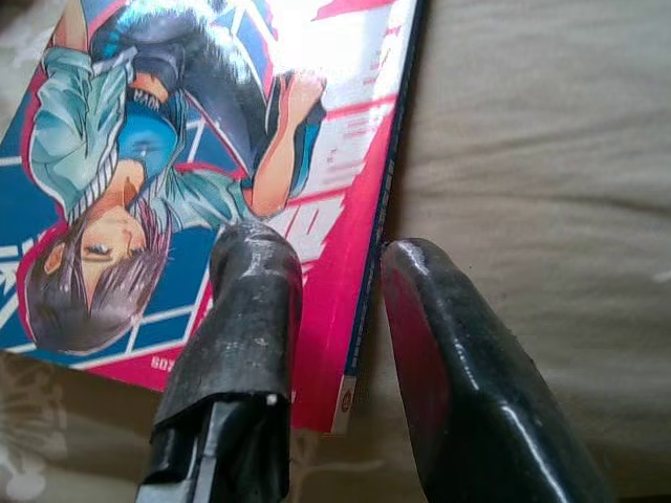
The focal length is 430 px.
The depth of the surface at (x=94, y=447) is 0.15 m.
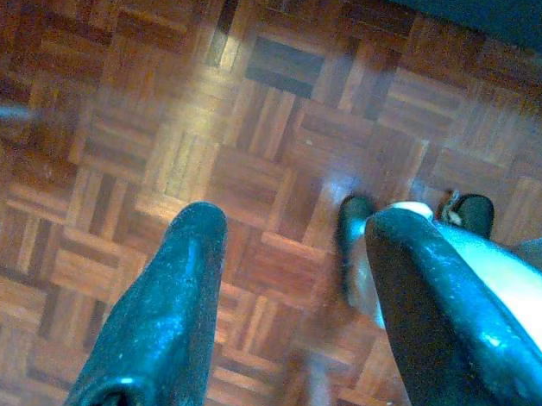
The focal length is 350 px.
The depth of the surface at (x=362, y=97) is 0.63 m.
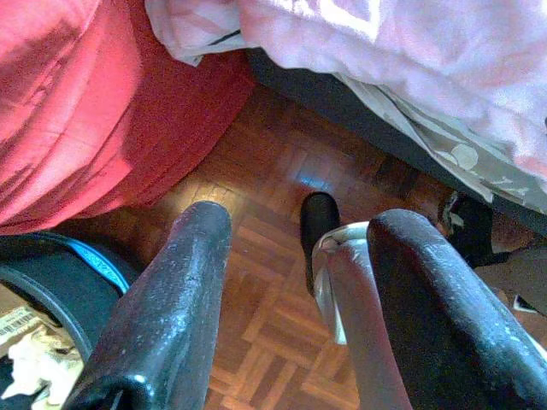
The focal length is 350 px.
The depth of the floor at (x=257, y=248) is 0.66 m.
